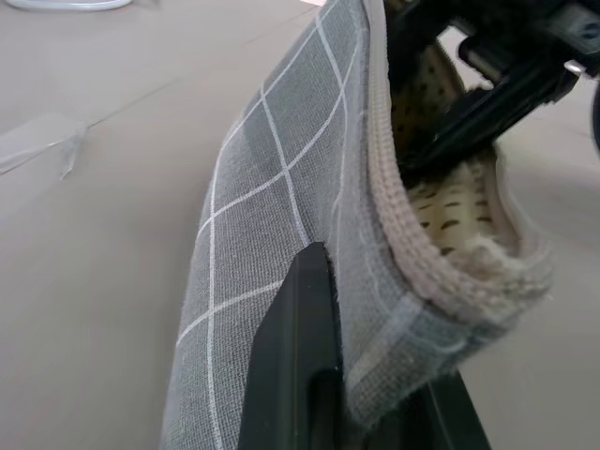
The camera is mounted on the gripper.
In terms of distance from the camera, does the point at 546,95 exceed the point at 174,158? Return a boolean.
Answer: False
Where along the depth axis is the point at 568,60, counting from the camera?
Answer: Estimated at 11.3 cm.
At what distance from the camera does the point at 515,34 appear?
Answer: The point at 515,34 sits about 12.2 cm away.
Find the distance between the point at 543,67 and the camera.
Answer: Maybe 11.6 cm.
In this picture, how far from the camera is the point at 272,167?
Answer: 13.0 cm from the camera.
